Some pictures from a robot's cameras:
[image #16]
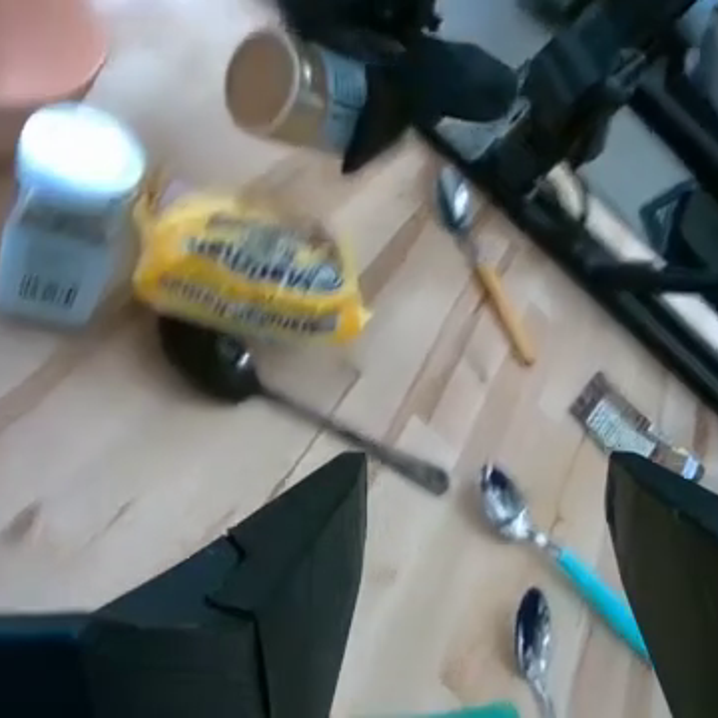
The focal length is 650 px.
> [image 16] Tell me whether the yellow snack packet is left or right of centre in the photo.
Left.
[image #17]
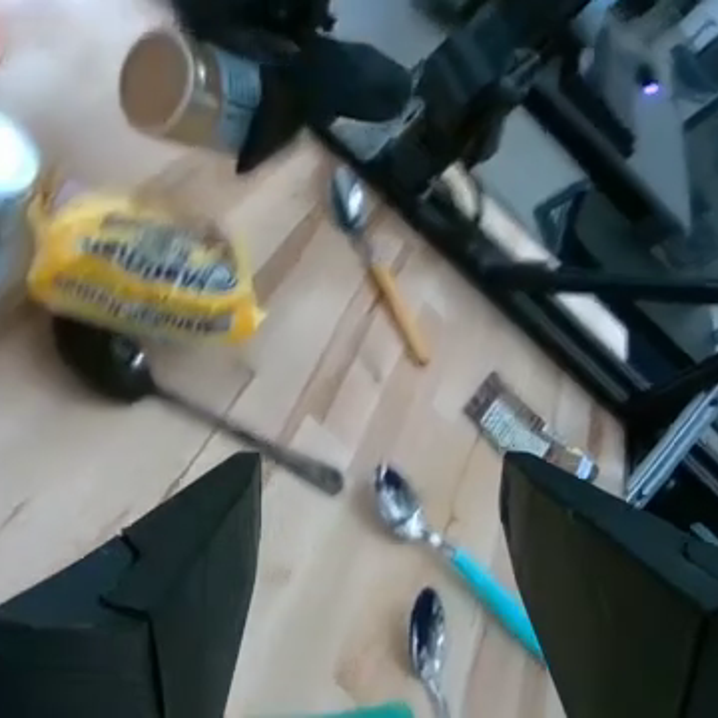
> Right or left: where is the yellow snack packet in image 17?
Left.
